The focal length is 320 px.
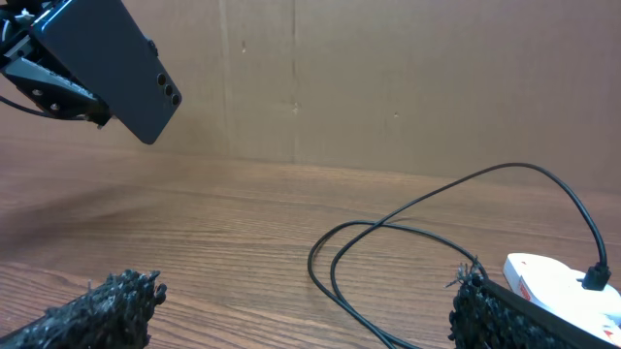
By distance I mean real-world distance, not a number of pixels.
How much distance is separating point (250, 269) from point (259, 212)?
126mm

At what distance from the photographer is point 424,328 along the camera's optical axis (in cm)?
30.2

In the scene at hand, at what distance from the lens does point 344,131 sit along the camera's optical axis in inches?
24.38

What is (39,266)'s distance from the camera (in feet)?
1.246

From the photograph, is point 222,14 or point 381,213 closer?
point 381,213

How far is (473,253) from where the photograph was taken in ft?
1.319

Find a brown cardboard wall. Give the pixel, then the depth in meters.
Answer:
[388,78], 0.566 meters

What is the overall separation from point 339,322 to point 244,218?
0.224 metres

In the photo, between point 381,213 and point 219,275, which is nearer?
point 219,275

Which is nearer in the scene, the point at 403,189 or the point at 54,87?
the point at 54,87

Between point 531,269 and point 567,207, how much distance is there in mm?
250

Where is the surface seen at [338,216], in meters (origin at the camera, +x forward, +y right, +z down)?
(0.481, 0.046, 0.066)

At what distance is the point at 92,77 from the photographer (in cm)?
27.0

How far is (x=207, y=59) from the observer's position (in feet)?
2.055

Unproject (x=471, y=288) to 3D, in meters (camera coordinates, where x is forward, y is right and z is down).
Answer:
(0.088, 0.046, 0.032)

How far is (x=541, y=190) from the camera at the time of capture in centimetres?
55.5

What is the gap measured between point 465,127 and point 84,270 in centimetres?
61.8

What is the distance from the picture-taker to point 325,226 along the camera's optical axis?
456mm
